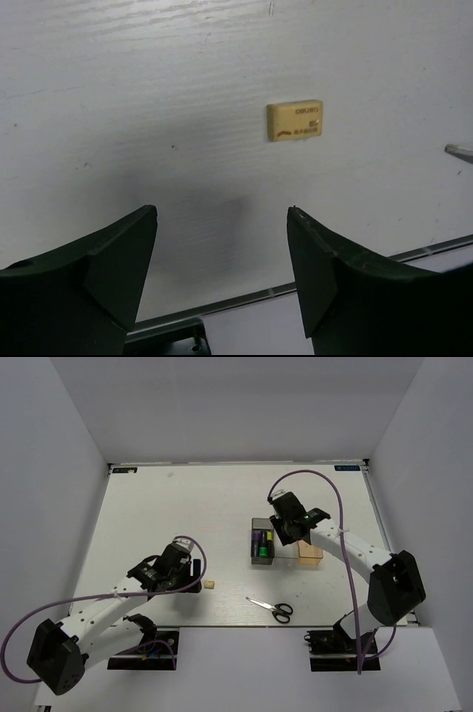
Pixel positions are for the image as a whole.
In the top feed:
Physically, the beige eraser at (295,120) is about 3.4cm in length.
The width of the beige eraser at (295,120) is 2.3cm.
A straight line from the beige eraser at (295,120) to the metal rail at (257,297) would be 15.0cm long.
